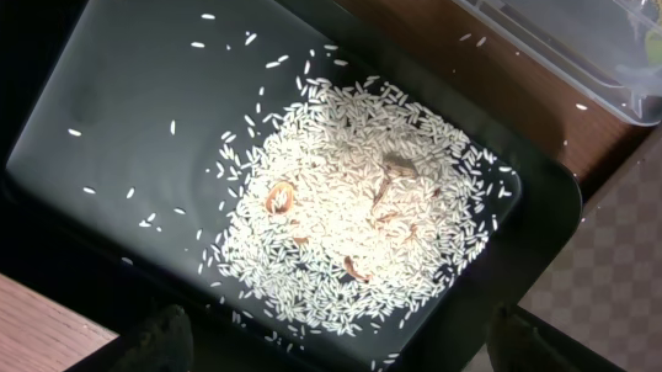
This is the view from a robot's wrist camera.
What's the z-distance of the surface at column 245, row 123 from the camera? roughly 21.2 cm
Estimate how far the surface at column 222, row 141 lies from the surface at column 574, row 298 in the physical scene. roughly 22.8 cm
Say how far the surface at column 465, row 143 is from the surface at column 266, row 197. roughly 11.3 cm
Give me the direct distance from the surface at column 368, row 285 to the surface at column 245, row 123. roughly 11.5 cm
